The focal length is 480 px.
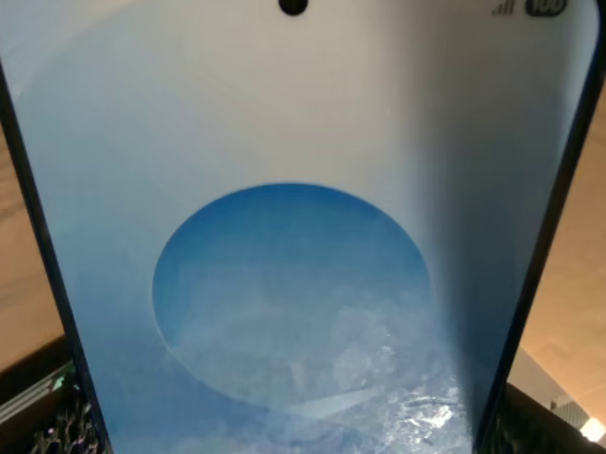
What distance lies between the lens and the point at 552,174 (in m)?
0.064

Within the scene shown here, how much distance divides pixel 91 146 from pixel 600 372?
3.163 feet

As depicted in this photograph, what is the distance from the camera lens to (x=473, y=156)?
2.47 inches

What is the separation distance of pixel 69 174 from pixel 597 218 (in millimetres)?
839

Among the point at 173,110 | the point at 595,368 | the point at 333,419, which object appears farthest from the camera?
the point at 595,368

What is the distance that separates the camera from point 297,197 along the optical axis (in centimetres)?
6.5

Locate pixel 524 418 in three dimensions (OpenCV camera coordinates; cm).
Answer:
(3.9, 3.4, 8.2)

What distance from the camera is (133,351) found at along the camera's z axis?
0.075 metres

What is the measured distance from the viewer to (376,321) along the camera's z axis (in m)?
0.073

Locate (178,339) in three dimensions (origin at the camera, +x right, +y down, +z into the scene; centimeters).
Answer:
(-2.0, 1.8, 7.4)

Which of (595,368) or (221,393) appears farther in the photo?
(595,368)

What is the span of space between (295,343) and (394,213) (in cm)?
2.6

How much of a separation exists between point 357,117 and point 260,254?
0.023 m

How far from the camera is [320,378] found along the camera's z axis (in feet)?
0.254

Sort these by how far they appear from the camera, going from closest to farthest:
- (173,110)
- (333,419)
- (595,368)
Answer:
1. (173,110)
2. (333,419)
3. (595,368)

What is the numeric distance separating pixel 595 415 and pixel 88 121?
101.9cm

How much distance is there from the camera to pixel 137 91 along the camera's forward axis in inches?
2.31

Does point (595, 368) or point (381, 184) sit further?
point (595, 368)

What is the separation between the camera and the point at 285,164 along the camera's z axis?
0.063 m

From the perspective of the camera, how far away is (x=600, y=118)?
70.0 centimetres

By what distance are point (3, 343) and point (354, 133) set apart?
320 millimetres

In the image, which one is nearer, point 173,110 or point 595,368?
point 173,110

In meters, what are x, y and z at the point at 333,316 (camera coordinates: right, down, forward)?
(0.005, 0.014, 0.073)
